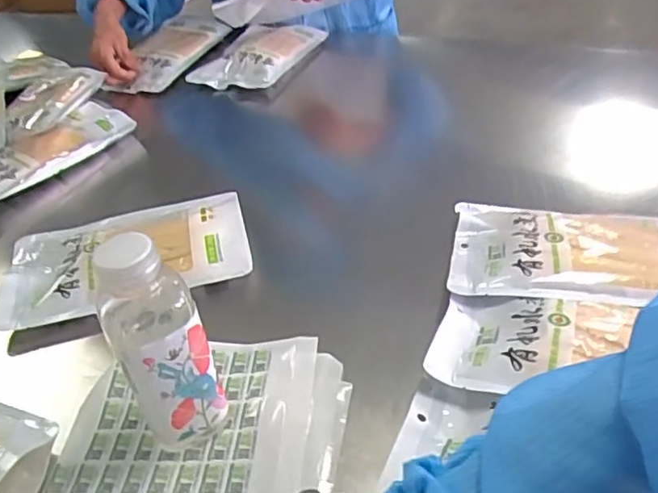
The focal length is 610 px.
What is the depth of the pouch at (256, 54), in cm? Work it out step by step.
Endpoints: (184, 78), (327, 33)
True span ~ 26.6 cm
Apparent span = sqrt((327 - 184)**2 + (78 - 33)**2) = 150 px
Distance = focal length * true span / apparent span = 610 * 26.6 / 150 = 108.2 cm
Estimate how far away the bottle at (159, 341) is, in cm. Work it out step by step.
Endpoints: (110, 238), (207, 439)
True span ~ 16.7 cm
Apparent span = sqrt((207 - 110)**2 + (439 - 238)**2) = 223 px
Distance = focal length * true span / apparent span = 610 * 16.7 / 223 = 45.7 cm
